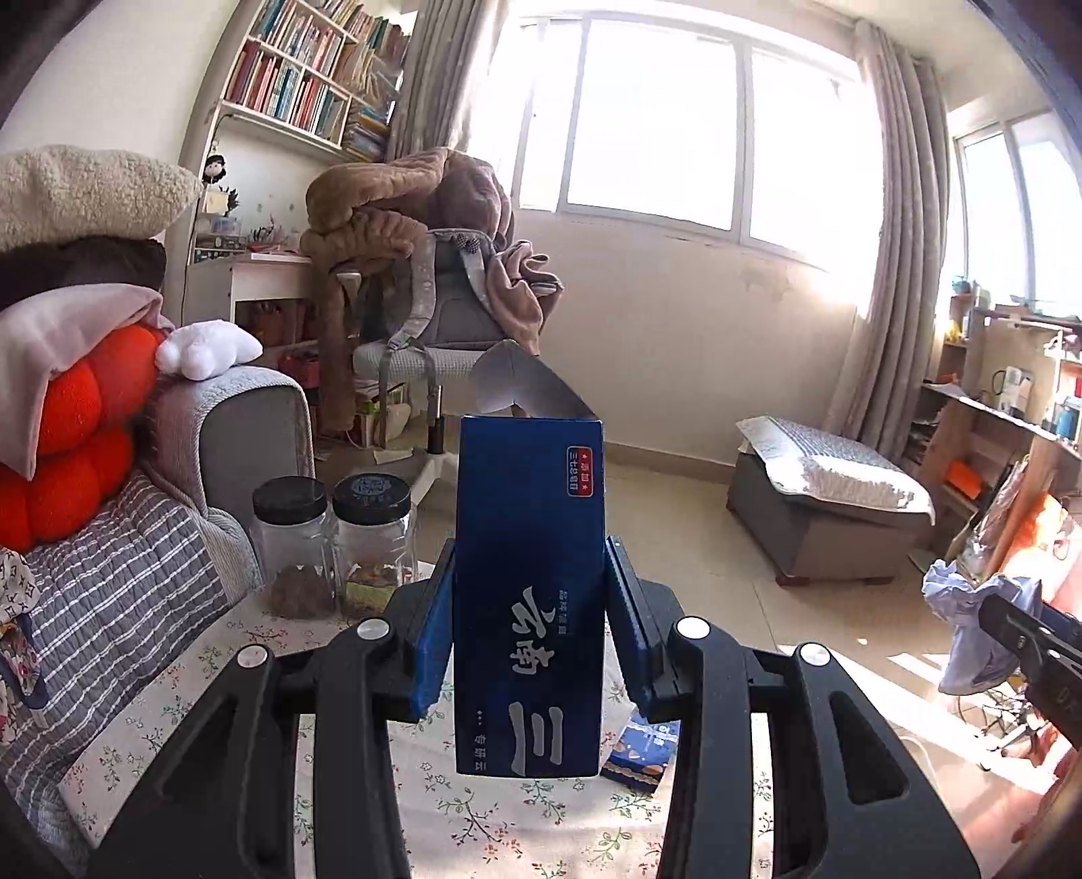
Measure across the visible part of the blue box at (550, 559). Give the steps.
Physical size ≈ 3.8 cm
Endpoints: (455, 558), (604, 561)
Size in pixels = √((604 − 455)² + (561 − 558)²) = 149 px
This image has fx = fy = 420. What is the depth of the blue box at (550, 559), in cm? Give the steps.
Distance from the camera = focal length × physical size ÷ size in pixels = 420 × 3.8 ÷ 149 = 10.7 cm
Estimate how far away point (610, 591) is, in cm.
9.9
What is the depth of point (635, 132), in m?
1.396
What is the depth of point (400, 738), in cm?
31.0
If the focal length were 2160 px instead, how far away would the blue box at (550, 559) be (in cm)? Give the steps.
Distance from the camera = focal length × physical size ÷ size in pixels = 2160 × 3.8 ÷ 149 = 55.1 cm
